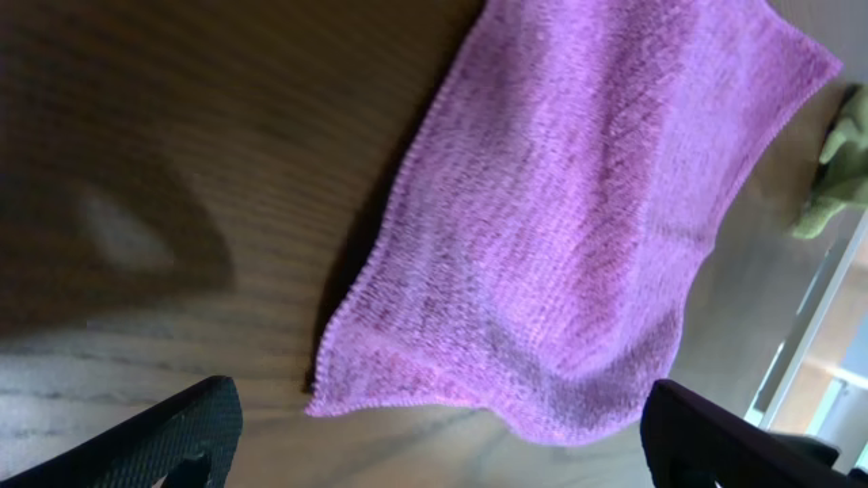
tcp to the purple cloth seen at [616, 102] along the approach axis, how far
4.3 in
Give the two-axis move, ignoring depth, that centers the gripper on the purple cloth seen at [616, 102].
right 2.8 in, up 1.8 in
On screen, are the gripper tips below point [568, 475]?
no
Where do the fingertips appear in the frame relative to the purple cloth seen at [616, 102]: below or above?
below
